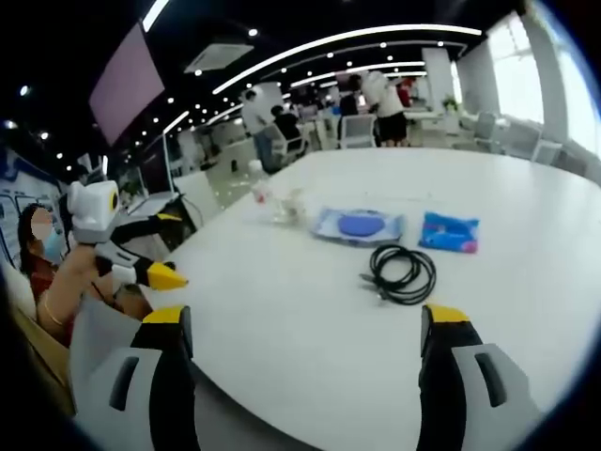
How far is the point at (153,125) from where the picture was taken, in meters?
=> 3.770 m
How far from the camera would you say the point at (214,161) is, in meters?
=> 5.152 m
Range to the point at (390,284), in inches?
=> 10.9 in
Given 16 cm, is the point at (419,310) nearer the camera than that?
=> No
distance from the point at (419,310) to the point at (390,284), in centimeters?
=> 6.4 cm
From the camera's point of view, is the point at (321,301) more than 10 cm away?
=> Yes
